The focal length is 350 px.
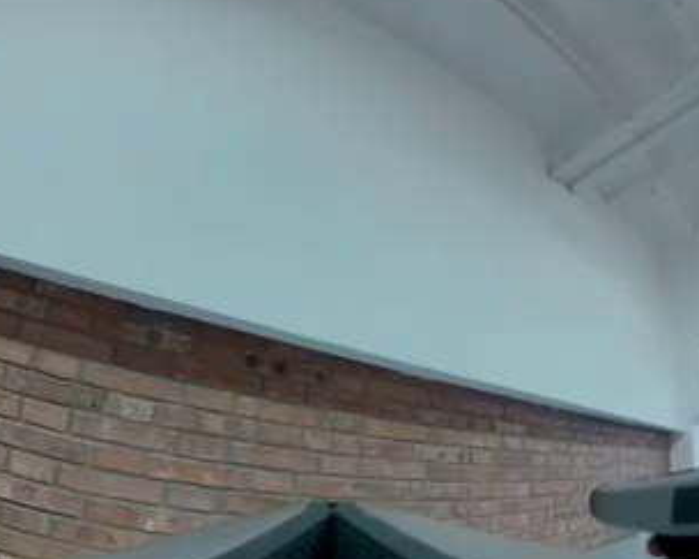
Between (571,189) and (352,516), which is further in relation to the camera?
(571,189)

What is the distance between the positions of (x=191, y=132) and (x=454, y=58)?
153.2 cm

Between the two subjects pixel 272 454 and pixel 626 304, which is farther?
pixel 626 304

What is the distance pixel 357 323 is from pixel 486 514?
810 millimetres

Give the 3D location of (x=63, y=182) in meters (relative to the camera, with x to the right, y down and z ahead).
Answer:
(-0.626, -0.237, 0.635)

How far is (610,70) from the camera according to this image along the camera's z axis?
1.588 metres

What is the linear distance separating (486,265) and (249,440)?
37.23 inches

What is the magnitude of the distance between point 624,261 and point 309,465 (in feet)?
7.776

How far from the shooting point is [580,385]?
4.023ft

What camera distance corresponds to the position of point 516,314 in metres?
1.165

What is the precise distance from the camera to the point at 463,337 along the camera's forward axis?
99.8 centimetres

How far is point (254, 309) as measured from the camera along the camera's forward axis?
2.405 ft

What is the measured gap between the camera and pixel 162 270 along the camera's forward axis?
672 millimetres

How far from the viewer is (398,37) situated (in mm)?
1654

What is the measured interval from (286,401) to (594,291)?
1615mm

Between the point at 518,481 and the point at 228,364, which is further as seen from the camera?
the point at 518,481

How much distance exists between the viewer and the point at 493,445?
3.532 feet

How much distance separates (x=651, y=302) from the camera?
2104mm

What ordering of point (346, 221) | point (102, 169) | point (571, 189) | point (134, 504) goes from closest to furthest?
point (134, 504)
point (102, 169)
point (346, 221)
point (571, 189)

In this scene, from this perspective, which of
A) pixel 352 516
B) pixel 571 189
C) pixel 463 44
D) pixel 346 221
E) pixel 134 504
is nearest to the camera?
pixel 352 516

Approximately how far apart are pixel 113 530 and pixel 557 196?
7.421 feet

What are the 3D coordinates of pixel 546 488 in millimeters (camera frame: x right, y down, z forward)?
(807, 814, 1129)

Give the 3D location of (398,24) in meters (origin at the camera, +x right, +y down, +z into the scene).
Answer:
(0.253, -1.305, 1.602)
